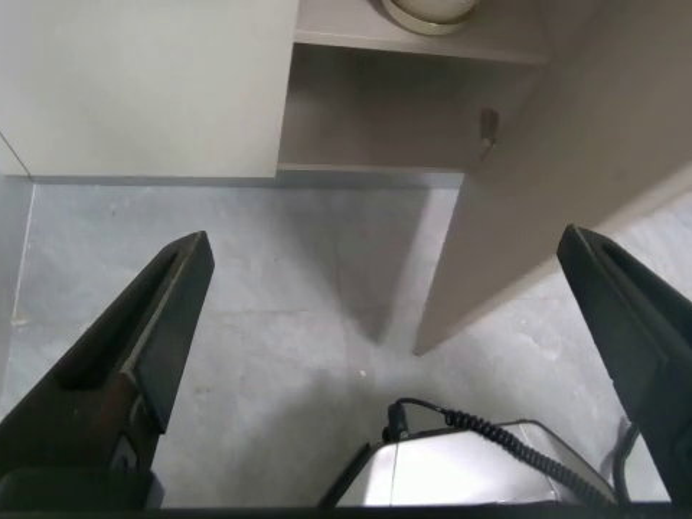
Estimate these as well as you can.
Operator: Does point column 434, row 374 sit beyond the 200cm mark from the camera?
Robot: No.
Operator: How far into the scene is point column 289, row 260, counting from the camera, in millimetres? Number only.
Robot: 910
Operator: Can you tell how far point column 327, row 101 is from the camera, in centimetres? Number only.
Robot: 90.9
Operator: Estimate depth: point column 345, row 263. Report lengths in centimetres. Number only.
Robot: 93.3
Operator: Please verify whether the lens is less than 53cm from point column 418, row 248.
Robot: No.
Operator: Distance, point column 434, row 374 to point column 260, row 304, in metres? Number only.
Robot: 0.350
